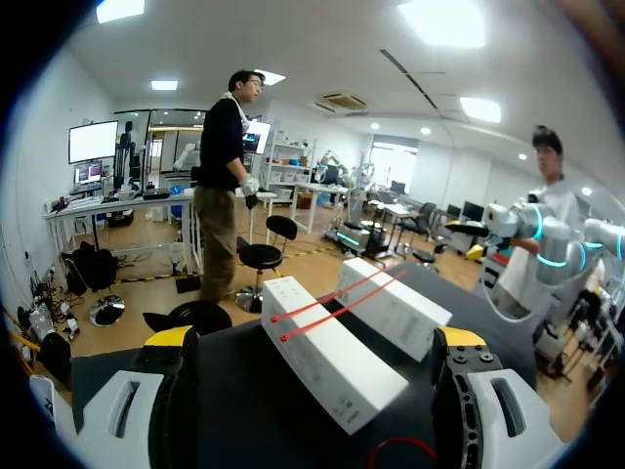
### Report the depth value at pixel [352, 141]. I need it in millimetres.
Maybe 5512 millimetres.

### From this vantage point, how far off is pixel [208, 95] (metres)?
Roughly 3.326 metres from the viewpoint.

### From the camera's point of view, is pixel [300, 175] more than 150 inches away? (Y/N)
Y.

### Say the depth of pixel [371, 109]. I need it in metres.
I'd estimate 3.655 metres.

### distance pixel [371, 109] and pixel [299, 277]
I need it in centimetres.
379.0 centimetres

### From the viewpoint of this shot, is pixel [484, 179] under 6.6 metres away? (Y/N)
Y.

